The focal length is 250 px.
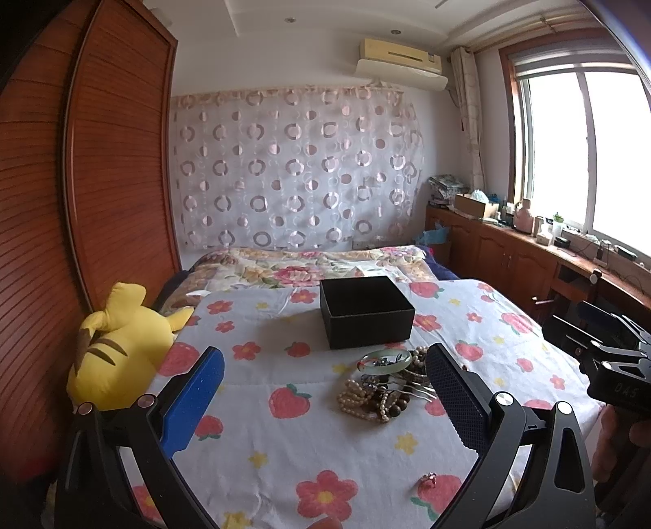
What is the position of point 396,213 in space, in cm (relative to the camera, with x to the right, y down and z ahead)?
(68.3, -59.9, 226.4)

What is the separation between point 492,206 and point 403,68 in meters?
1.41

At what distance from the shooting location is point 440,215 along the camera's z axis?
207.3 centimetres

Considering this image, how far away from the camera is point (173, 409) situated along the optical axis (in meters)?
0.06

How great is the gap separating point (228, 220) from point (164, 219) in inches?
39.87

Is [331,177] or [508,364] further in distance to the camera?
[331,177]

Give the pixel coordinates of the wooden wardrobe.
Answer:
[81,183]

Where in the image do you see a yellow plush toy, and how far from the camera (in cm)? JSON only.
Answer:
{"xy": [118, 354], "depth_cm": 42.4}

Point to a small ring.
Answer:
(429, 480)

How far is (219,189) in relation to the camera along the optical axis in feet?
6.46

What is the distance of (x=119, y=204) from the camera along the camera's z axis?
2.267 feet

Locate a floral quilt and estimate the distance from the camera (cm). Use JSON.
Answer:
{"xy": [309, 265], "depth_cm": 140.5}

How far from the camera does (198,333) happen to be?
383 millimetres

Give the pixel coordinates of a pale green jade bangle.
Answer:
[387, 360]

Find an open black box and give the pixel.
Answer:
(364, 311)

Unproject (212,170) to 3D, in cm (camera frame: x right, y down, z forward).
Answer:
(-98.3, -92.8, 189.4)

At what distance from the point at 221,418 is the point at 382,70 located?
247.4 cm

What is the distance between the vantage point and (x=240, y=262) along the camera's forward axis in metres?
1.34

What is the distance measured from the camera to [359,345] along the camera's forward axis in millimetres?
360

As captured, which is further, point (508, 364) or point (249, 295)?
point (249, 295)

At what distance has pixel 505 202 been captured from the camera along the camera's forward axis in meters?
1.65

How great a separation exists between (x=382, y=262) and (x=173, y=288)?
3.757ft

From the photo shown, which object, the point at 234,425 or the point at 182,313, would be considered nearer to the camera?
the point at 234,425
